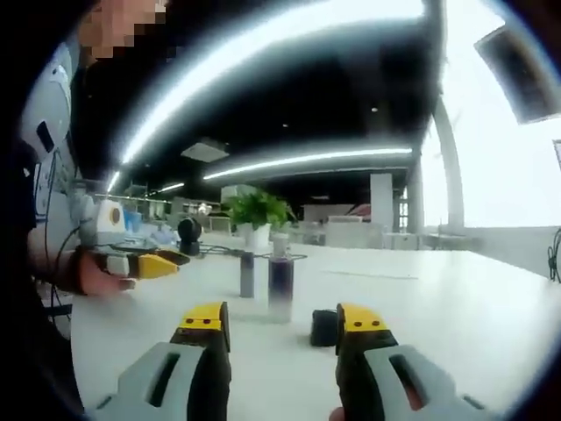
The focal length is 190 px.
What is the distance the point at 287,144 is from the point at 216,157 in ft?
5.366

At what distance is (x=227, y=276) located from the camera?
0.417m

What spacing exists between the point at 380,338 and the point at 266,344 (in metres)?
0.156

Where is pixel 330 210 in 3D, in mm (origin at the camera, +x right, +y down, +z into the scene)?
(1081, -133, 4733)

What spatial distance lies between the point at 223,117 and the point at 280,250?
3130 mm

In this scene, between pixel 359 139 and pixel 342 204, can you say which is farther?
pixel 342 204

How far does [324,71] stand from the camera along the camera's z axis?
168.3 cm

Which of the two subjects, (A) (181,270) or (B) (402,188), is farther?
(B) (402,188)

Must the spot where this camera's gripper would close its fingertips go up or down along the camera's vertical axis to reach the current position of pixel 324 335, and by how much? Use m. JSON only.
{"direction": "down", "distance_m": 0.071}

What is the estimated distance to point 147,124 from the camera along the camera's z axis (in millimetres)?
2311

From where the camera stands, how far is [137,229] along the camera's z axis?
1064 mm

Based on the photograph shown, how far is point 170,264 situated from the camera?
0.170 metres

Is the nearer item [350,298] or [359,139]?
[350,298]

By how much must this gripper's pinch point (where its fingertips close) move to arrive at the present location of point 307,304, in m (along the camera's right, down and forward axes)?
(0.019, 0.092, 0.157)

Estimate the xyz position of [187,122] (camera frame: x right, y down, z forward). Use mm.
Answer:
(-1786, -1646, 2621)

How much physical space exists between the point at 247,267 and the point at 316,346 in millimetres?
178

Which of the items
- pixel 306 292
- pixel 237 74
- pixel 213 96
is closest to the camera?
pixel 306 292

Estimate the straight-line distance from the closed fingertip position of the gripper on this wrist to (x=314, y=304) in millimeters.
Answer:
186

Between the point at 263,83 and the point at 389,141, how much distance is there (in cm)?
257.3

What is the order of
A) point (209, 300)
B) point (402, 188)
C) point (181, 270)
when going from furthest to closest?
point (402, 188)
point (181, 270)
point (209, 300)

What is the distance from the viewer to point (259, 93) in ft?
7.018

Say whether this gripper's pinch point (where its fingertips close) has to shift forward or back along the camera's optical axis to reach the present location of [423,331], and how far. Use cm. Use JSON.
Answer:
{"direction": "forward", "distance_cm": 2.8}

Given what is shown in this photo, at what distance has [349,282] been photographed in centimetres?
39.5

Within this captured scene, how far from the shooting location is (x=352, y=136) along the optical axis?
121.68 inches

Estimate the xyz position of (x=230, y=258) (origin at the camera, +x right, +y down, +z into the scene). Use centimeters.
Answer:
(-21.2, 15.2, 64.0)

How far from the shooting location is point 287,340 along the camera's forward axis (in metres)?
0.181

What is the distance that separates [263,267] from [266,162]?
3.873m
